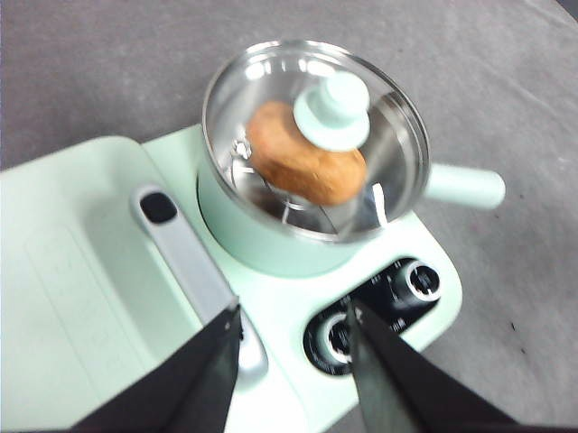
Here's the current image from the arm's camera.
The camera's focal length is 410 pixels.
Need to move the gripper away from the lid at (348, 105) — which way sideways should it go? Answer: Left
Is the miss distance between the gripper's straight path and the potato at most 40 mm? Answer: Yes
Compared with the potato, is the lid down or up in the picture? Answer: Up
